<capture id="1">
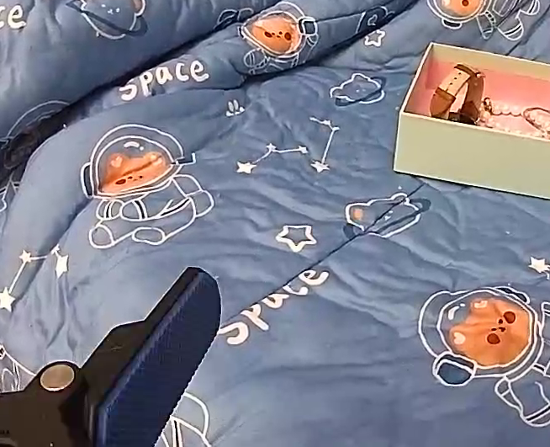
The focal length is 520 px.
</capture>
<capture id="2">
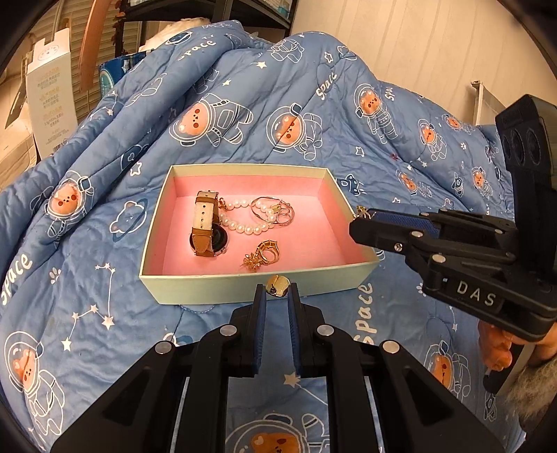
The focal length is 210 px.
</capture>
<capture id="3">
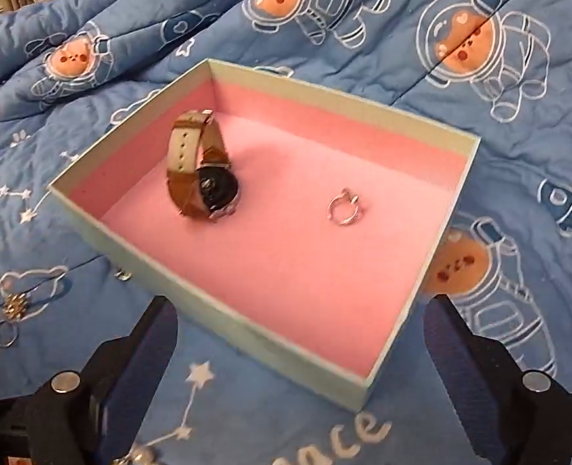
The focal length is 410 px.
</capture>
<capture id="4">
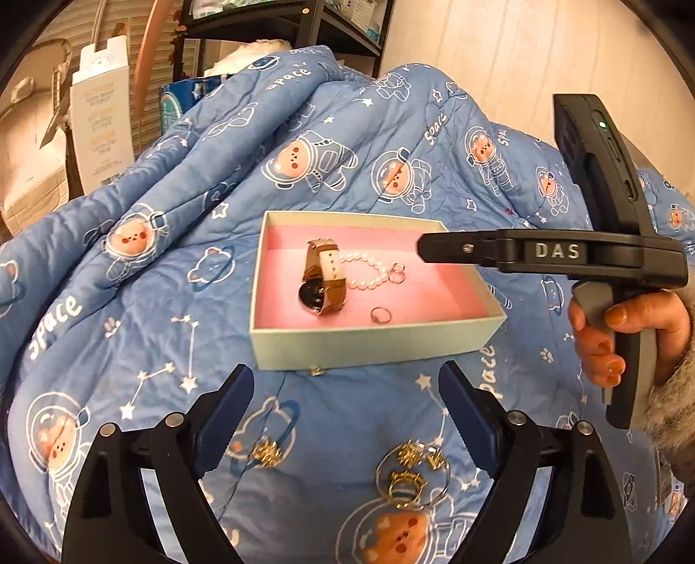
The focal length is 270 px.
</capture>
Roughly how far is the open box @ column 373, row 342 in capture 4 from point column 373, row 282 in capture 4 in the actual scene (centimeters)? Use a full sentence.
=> The open box @ column 373, row 342 in capture 4 and point column 373, row 282 in capture 4 sit about 9.6 centimeters from each other.
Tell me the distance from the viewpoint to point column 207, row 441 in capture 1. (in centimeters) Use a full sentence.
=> The camera depth at point column 207, row 441 in capture 1 is 21.0 centimeters.
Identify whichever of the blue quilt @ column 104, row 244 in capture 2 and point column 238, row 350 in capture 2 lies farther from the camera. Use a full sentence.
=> For the blue quilt @ column 104, row 244 in capture 2 versus point column 238, row 350 in capture 2, the deeper object is the blue quilt @ column 104, row 244 in capture 2.
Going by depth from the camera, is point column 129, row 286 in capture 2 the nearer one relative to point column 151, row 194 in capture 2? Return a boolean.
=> True
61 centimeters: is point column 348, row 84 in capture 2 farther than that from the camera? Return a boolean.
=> False
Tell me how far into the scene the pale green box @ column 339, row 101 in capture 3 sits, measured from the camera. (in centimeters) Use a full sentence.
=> The estimated depth of the pale green box @ column 339, row 101 in capture 3 from the camera is 23.7 centimeters.
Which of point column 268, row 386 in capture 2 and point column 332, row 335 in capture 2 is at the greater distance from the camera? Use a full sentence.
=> Between point column 268, row 386 in capture 2 and point column 332, row 335 in capture 2, the one lying at greater depth is point column 268, row 386 in capture 2.
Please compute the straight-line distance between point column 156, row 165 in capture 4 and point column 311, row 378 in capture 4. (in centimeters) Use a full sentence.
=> The segment joining point column 156, row 165 in capture 4 and point column 311, row 378 in capture 4 has a length of 29.9 centimeters.
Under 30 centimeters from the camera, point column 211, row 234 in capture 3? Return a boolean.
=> True
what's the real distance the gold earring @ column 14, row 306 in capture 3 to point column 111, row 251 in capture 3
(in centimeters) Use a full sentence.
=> The real-world distance between the gold earring @ column 14, row 306 in capture 3 and point column 111, row 251 in capture 3 is approximately 8.2 centimeters.
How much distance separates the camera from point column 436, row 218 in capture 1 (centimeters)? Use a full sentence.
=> From where the picture was taken, point column 436, row 218 in capture 1 is about 32.6 centimeters away.
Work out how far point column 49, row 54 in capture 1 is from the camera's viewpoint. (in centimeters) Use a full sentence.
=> From the lens, point column 49, row 54 in capture 1 is about 32.6 centimeters away.
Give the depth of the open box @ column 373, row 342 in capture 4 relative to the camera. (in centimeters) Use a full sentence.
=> Measured from the camera, the open box @ column 373, row 342 in capture 4 is 17.9 centimeters away.
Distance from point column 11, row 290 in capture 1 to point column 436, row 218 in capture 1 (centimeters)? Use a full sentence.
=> The distance of point column 436, row 218 in capture 1 from point column 11, row 290 in capture 1 is about 28.1 centimeters.
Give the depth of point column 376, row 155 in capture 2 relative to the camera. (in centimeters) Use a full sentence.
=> Seen from the camera, point column 376, row 155 in capture 2 lies at a depth of 40.2 centimeters.
